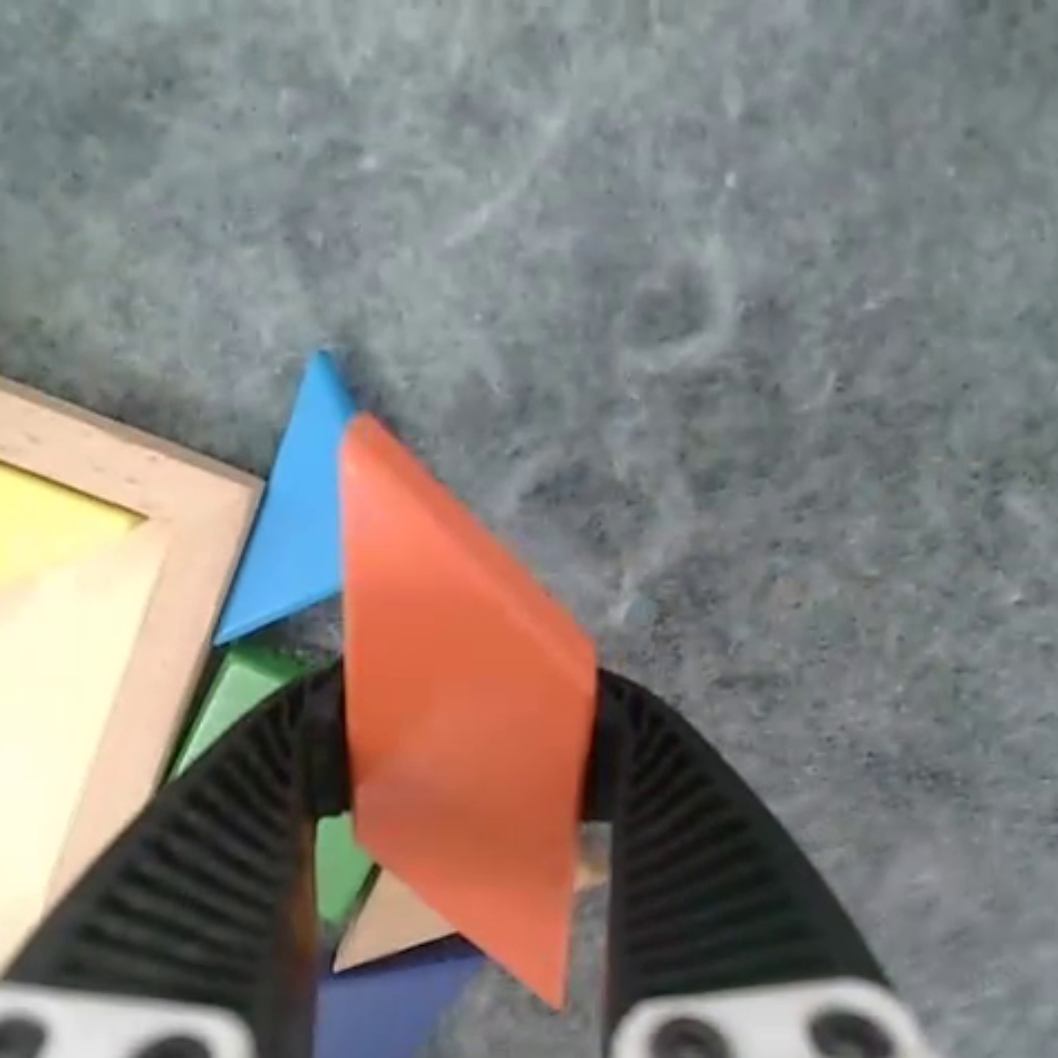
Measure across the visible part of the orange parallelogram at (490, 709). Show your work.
True size: about 2.8 cm
Edge pixels: (349, 713), (594, 707)
Size in pixels = sqrt((594 - 349)^2 + (713 - 707)^2) = 245 px
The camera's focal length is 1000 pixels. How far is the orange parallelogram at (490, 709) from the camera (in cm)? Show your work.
Distance = focal length * true size / size in pixels = 1000 * 2.8 / 245 = 11.4 cm
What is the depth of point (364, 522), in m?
0.103
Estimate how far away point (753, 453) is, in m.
0.159
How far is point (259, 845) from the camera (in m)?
0.095
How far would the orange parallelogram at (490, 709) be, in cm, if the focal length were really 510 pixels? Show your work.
Distance = focal length * true size / size in pixels = 510 * 2.8 / 245 = 5.8 cm
